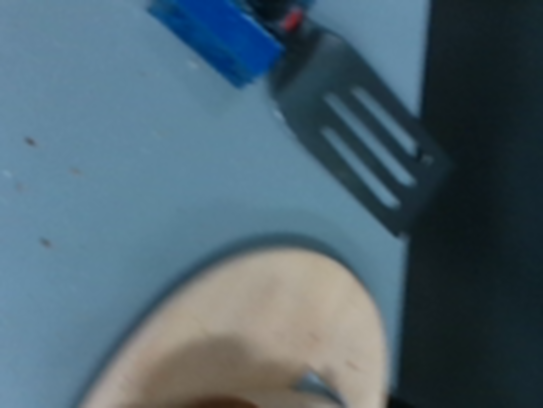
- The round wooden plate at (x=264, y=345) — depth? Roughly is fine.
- 32 centimeters
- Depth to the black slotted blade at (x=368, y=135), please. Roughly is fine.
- 34 centimeters
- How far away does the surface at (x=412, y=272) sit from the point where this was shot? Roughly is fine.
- 61 centimeters
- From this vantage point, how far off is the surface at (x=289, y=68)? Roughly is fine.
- 32 centimeters
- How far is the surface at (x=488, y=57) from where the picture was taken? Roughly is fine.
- 54 centimeters
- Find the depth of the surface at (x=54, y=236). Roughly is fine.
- 30 centimeters
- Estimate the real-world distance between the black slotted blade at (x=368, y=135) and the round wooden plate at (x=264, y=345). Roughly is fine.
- 9 centimeters
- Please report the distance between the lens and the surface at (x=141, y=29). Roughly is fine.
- 30 centimeters
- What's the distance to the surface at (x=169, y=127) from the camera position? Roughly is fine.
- 31 centimeters
